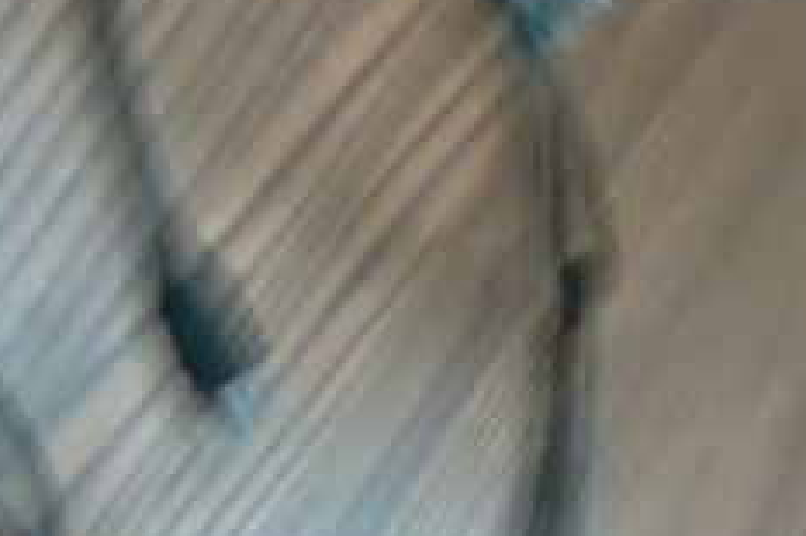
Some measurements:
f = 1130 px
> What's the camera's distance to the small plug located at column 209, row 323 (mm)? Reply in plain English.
Judging by eye, the small plug located at column 209, row 323 is 251mm from the camera.
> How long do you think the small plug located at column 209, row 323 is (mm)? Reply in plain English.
Along its longest axis, the small plug located at column 209, row 323 measures 36mm.
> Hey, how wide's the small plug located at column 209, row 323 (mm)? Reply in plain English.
Edge to edge, the small plug located at column 209, row 323 spans 20mm.
